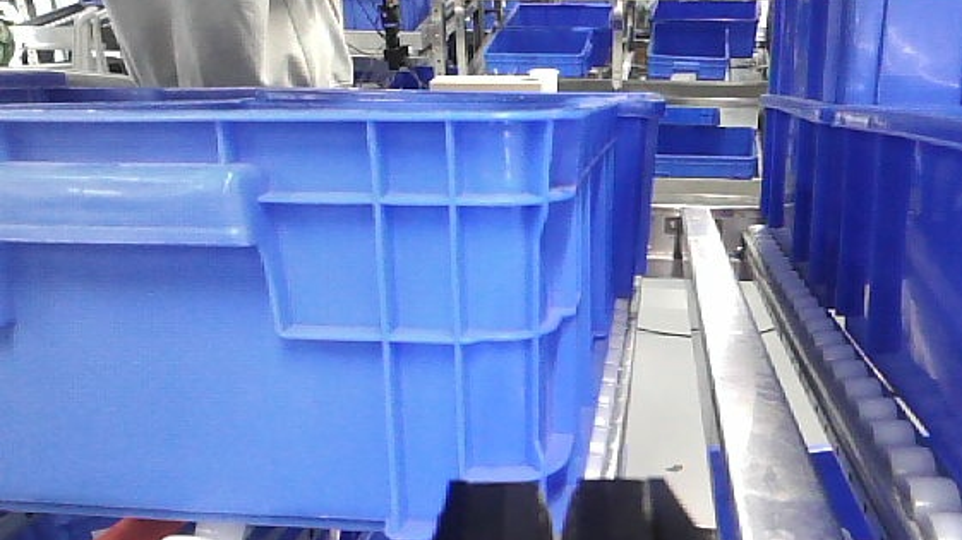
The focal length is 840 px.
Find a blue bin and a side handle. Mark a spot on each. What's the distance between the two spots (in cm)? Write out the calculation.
Blue bin: pixel (311, 302), depth ~ 30.2 cm
Side handle: pixel (129, 206), depth ~ 28.6 cm
Gap in the image plane ~ 6.5 cm
Depth gap = 30.2 - 28.6 = 1.6 cm
Straight-line distance = sqrt(gap in the image plane**2 + depth gap**2) = sqrt(6.5**2 + 1.6**2) = 6.7 cm
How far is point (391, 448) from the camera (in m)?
0.31
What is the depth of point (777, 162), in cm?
98.5
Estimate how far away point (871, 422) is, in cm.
48.3
